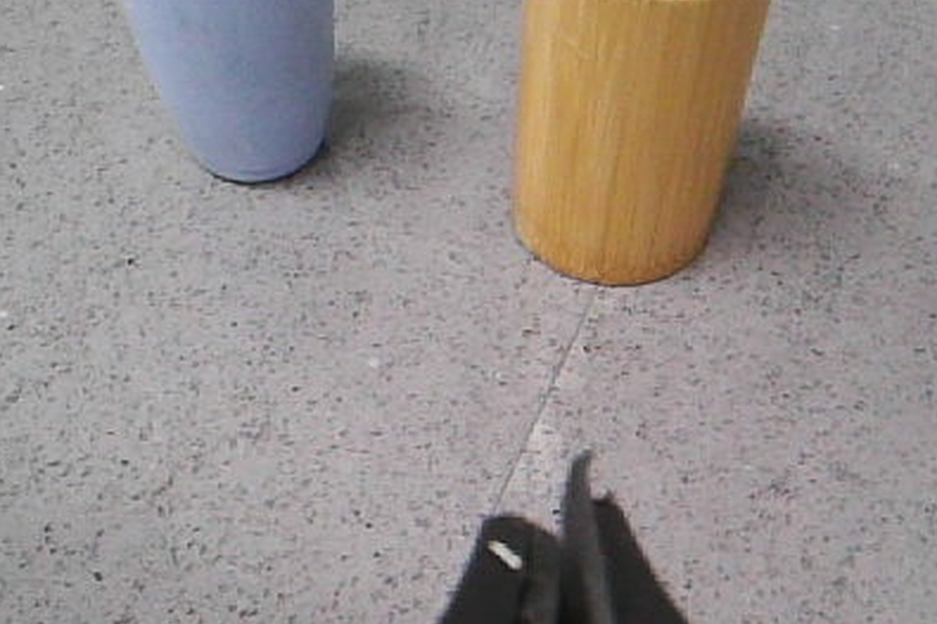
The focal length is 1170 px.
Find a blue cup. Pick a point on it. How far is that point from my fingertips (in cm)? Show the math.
Where the fingertips would meet: at (563, 601), depth ≈ 11.7 cm
Blue cup: at (238, 46), depth ≈ 40.1 cm
Ahead = object depth - fingertip depth = 40.1 - 11.7 = 28.4 cm
Right of the fingertips ≈ -10.4 cm
Down from the fingertips ≈ -11.2 cm
Straight-line distance = √(ahead² + right² + down²) = √(28.4² + (-10.4)² + (-11.2)²) = 32.3 cm
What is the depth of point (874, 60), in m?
0.541
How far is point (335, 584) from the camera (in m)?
0.355
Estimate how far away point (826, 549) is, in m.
0.371
